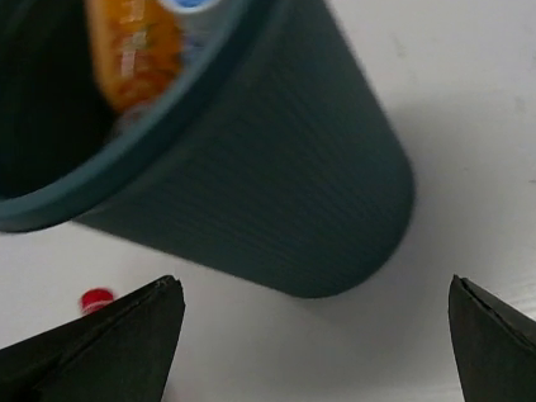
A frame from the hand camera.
**Question:** Were the photo reflected across its horizontal midline, where would the orange bottle at (134, 34) end up, left or right?
**Answer:** Left

**Question:** In photo terms, if a rope tied to the orange bottle at (134, 34) is pulled rightwards, does the orange bottle at (134, 34) move away from the centre or toward the centre?
**Answer:** Toward the centre

